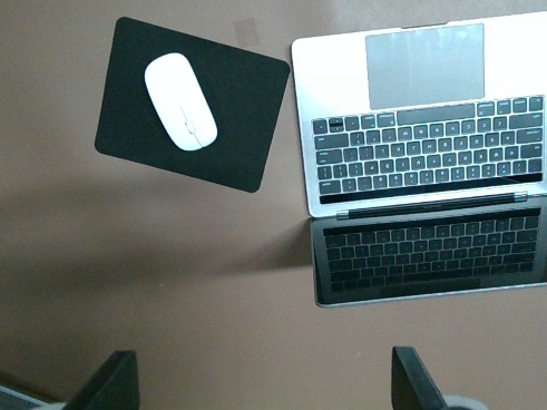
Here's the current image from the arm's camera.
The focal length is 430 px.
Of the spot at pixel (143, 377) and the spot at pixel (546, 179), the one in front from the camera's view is the spot at pixel (546, 179).
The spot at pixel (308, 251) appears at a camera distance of 552 mm.
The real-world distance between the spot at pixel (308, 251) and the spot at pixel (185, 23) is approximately 308 mm.
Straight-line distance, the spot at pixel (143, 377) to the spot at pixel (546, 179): 587 mm.
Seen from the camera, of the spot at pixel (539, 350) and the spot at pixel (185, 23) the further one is the spot at pixel (539, 350).
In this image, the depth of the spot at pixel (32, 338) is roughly 601 mm.
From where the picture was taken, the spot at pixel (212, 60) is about 498 mm away.
